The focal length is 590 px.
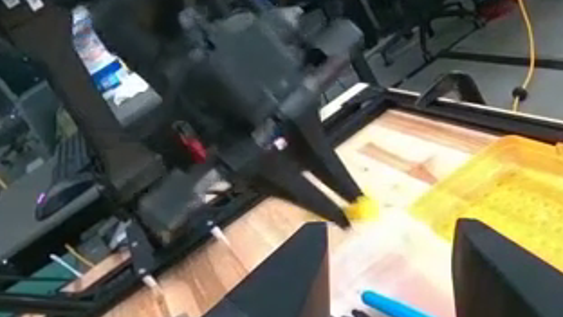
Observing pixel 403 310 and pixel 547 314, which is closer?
pixel 547 314

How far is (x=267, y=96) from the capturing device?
0.324m

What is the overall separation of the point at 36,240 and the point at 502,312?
3.610 feet

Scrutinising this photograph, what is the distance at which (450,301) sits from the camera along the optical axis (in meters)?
0.454

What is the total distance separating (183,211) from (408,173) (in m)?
0.386

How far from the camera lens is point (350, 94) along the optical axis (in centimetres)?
94.3

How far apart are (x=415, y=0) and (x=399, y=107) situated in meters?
3.082

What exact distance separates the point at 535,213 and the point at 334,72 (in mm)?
235

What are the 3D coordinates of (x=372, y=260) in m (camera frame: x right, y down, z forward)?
(0.086, 0.094, 0.538)

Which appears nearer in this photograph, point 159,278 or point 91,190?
point 159,278

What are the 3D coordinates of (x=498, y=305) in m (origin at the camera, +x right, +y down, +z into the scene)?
(0.029, 0.020, 0.076)

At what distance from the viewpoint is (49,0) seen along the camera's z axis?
1.280 ft

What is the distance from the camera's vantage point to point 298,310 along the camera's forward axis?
70mm

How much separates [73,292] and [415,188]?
47.6cm

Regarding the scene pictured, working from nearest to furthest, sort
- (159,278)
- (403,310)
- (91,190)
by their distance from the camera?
(403,310)
(159,278)
(91,190)

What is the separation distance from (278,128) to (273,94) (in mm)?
38

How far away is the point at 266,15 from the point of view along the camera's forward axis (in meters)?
0.328

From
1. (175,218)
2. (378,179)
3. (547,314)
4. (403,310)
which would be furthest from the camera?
(378,179)

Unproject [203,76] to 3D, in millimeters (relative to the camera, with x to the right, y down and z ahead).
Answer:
(-43, -46, 330)

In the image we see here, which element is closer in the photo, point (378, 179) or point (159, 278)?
point (378, 179)

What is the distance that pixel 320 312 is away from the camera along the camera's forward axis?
0.273 feet

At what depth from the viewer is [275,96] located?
1.074 feet

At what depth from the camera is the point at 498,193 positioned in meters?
0.532
